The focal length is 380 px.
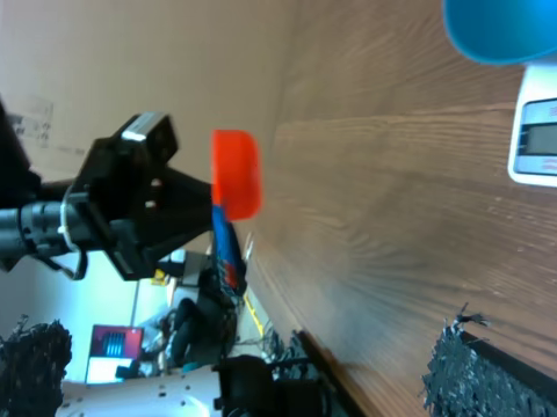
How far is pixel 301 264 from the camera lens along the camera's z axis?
69.0 centimetres

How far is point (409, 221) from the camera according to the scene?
1.443ft

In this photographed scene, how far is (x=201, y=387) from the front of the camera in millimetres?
433

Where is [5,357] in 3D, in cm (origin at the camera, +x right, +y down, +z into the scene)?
(-5.3, 2.9, 6.9)

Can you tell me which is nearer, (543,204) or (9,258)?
(9,258)

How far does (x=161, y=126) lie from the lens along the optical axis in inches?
12.35

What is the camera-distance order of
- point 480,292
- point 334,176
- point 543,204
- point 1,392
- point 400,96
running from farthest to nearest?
point 334,176, point 400,96, point 480,292, point 543,204, point 1,392

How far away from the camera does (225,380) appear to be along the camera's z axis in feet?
1.455

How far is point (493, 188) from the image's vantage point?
34.3 cm

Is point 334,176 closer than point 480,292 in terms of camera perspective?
No

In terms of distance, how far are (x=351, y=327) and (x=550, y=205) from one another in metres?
0.291

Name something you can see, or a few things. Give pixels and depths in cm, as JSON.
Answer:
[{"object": "tan panel", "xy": [118, 58], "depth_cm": 84.5}]

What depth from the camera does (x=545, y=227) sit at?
0.968 feet

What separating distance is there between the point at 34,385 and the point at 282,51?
3.223 ft

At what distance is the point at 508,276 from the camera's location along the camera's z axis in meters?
0.316

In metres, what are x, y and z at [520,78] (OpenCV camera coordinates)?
(0.209, -0.113, 0.337)

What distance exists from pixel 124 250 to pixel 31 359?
19.4 centimetres

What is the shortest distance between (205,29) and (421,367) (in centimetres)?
83.7
